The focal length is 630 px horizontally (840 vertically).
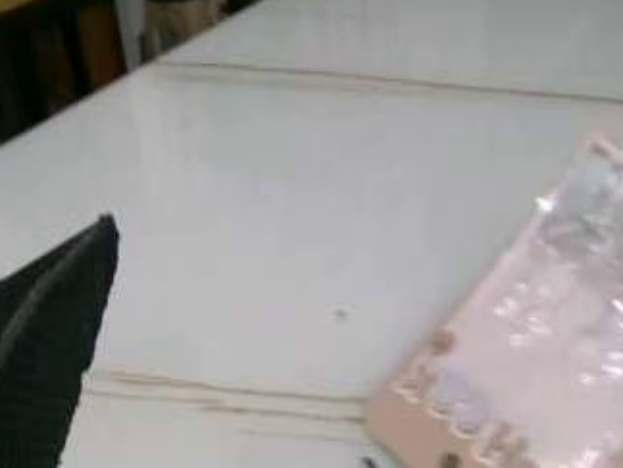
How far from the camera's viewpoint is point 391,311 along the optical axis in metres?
0.335

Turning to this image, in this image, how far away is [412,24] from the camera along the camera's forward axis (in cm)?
68.3

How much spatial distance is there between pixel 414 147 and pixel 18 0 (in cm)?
114.6

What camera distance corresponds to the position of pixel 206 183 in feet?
1.564

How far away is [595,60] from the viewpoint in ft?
1.761

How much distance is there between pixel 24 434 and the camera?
0.087 m

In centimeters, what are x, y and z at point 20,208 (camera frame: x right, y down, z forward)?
(-22.9, -1.5, 49.2)

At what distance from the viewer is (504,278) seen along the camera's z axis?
306mm

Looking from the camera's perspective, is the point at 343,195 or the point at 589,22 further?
the point at 589,22

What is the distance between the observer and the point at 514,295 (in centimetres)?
29.8

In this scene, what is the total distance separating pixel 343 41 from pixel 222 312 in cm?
38.4

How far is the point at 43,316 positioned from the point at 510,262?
258 millimetres

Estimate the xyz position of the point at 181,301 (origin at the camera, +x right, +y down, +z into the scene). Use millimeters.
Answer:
(-77, 30, 371)

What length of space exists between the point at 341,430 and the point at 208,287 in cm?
12.9

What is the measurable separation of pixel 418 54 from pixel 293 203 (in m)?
0.241

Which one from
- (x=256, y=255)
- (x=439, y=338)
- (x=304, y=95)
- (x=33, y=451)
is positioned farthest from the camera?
(x=304, y=95)

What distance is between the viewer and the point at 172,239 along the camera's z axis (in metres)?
0.423

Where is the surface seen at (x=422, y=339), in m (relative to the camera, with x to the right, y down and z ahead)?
(0.055, 0.040, 0.313)

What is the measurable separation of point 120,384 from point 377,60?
383 millimetres

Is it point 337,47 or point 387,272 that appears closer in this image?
point 387,272

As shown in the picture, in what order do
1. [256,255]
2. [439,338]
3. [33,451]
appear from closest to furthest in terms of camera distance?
[33,451] → [439,338] → [256,255]

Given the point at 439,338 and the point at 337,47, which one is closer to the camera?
the point at 439,338

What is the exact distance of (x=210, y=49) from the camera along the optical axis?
72.1cm
